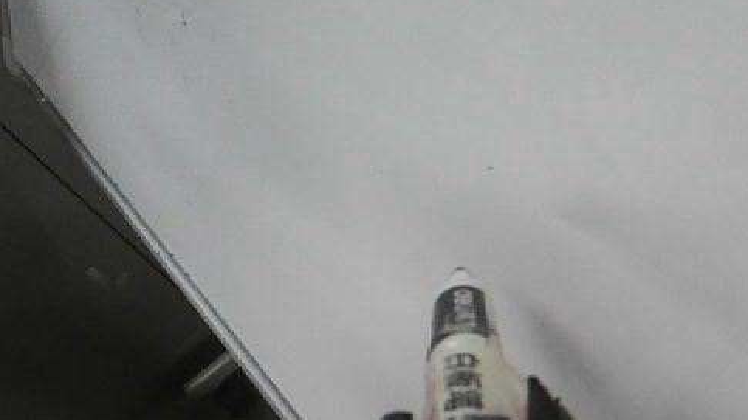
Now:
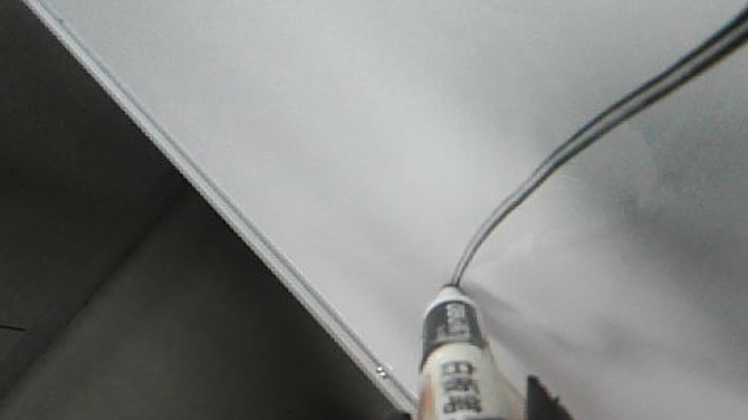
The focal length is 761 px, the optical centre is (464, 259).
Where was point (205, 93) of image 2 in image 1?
[305, 346]
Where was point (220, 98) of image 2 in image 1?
[318, 352]
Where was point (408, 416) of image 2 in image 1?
on the gripper
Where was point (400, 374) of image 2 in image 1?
out of view
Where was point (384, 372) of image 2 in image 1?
out of view
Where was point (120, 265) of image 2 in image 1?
out of view
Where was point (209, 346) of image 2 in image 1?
out of view
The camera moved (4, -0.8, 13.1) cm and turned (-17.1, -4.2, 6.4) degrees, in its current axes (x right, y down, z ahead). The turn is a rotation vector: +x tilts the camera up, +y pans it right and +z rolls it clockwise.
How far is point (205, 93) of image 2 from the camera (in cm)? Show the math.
Match in image 1: (305, 346)
Lens distortion: small
With the camera's turn undone = (305, 346) rotated by (17.1, 4.2, -6.4) degrees = (360, 132)
Shift in x = 360 - 205 = 155 px
Pixels from centre = 360 - 464 = -104 px
Depth = (focal length * move right - pixels from centre * move ahead) / shift = (761 * 4 - (-104) * 13.1) / 155 = (3044 - (-1362.4)) / 155 = 4406.4 / 155 = 28.4 cm
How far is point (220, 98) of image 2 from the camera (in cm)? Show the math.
Match in image 1: (318, 352)
Lens distortion: small
With the camera's turn undone = (318, 352) rotated by (17.1, 4.2, -6.4) degrees = (373, 136)
Shift in x = 373 - 220 = 153 px
Pixels from centre = 373 - 464 = -91 px
Depth = (focal length * move right - pixels from centre * move ahead) / shift = (761 * 4 - (-91) * 13.1) / 153 = (3044 - (-1192.1)) / 153 = 4236.1 / 153 = 27.7 cm
